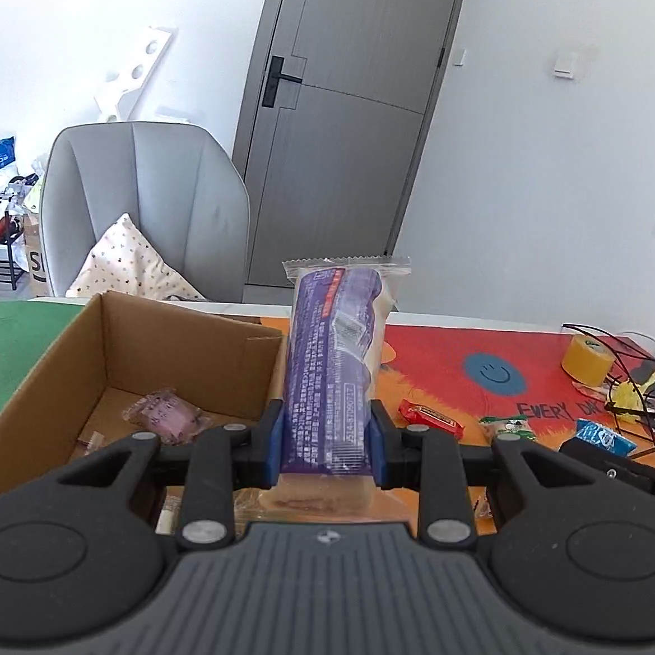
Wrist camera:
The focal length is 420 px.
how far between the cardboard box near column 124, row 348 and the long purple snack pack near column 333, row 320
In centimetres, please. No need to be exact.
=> Approximately 22 centimeters
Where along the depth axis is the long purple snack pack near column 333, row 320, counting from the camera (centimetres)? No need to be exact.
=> Approximately 15 centimeters
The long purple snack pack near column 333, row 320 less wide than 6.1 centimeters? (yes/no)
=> Yes
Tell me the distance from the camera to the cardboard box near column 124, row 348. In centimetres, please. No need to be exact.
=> Approximately 30 centimeters
